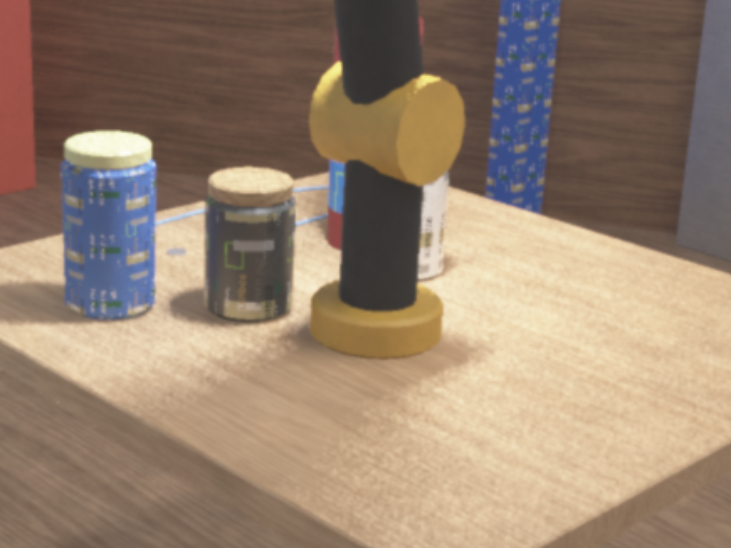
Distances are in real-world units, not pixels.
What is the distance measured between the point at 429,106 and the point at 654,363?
0.979 ft

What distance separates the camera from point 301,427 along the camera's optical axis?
108.8 centimetres

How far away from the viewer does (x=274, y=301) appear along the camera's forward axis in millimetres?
1275

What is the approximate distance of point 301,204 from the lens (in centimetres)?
161.5

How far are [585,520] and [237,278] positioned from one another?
1.363ft

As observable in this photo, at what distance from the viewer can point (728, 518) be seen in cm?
232.5

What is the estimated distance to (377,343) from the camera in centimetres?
120.7

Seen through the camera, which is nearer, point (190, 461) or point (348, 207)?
point (190, 461)

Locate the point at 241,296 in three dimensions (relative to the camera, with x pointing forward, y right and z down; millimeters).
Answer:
(1264, -110, 20)

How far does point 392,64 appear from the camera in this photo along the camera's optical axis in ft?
3.746

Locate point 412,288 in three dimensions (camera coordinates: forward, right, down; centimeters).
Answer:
(123.3, 4.0, 1.2)

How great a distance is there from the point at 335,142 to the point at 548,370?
262 mm

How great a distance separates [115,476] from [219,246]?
1.189 metres

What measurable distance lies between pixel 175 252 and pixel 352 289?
0.279 metres

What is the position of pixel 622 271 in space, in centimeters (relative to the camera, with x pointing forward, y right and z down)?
(145.3, 25.9, -0.3)

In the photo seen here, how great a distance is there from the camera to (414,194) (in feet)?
3.936

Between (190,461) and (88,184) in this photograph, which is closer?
(190,461)

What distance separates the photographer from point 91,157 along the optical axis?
1.215 metres

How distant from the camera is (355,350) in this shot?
3.978ft

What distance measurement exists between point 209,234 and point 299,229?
27.6 centimetres
